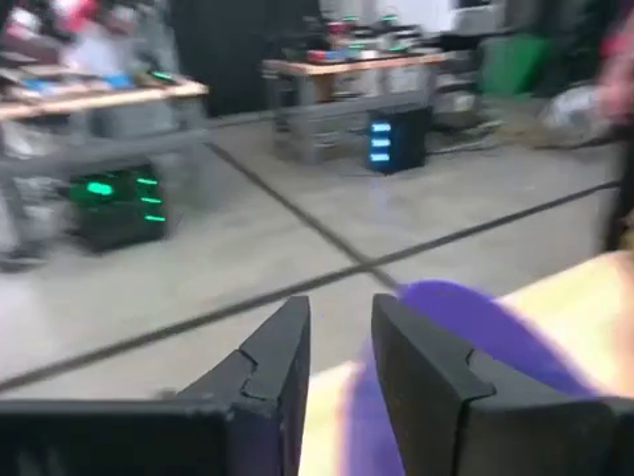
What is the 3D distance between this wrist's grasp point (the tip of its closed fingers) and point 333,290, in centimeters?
176.6

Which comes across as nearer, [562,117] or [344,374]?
[344,374]

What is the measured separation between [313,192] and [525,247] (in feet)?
4.351

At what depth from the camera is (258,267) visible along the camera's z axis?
204.7cm

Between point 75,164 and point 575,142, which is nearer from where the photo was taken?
point 75,164

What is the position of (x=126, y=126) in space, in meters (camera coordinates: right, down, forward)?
(-1.038, -0.606, 2.294)

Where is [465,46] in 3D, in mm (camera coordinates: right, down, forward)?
(1186, -1525, 3450)

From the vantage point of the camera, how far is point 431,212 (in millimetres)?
2528

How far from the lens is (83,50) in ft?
6.993

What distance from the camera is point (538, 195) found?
106.96 inches

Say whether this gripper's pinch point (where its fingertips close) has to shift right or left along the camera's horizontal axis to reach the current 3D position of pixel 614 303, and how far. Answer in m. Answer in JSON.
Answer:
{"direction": "right", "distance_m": 0.229}

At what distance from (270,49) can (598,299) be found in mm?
3245

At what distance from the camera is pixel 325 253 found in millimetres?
2159

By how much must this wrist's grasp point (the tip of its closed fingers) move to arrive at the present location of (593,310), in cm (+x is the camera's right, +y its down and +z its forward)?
(20.9, 3.6, 22.8)

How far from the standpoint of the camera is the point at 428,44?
332.5 centimetres

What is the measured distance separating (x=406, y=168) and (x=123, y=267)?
6.606 feet

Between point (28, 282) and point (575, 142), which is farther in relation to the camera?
point (575, 142)

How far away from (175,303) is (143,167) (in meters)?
0.781

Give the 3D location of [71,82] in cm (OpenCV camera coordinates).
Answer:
(-122.3, -77.4, 209.2)

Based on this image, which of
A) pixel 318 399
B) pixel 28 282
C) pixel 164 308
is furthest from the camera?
pixel 28 282

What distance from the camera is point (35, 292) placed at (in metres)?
1.903

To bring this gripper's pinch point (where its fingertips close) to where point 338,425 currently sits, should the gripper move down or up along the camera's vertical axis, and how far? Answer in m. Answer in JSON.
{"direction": "down", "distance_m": 0.088}

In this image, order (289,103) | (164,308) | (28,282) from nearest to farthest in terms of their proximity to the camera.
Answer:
(164,308), (28,282), (289,103)

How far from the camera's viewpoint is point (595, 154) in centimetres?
339.7

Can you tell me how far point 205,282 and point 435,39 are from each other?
2.739 metres

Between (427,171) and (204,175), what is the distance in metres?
1.660

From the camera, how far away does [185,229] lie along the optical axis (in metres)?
2.431
